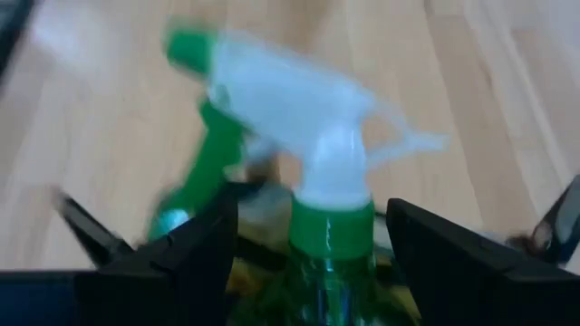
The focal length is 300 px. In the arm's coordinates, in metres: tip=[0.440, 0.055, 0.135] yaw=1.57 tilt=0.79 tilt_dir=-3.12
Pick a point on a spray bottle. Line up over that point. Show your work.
Spray bottle: at (331, 271)
Going straight down, the gripper lands at: (317, 211)
Gap right in the picture ≈ 0.004 m
Gap up in the picture ≈ -0.022 m
Picture right, in the arm's axes = (cos(yaw), sin(yaw)) = (cos(1.57), sin(1.57)) = (0.001, 1.000)
Picture up, in the arm's axes = (-sin(yaw), cos(yaw)) = (-1.000, 0.001)
Move = gap right × picture right + gap up × picture up = 0.004 × (0.001, 1.000) + (-0.022) × (-1.000, 0.001) = (0.022, 0.004) m
Target = tip + move = (0.440, 0.055) + (0.022, 0.004) = (0.462, 0.059) m
Length of the move = √(0.022² + 0.004²) = 0.022 m
Lined up already (within 0.02 m)? 0.022 ≥ 0.02, so no
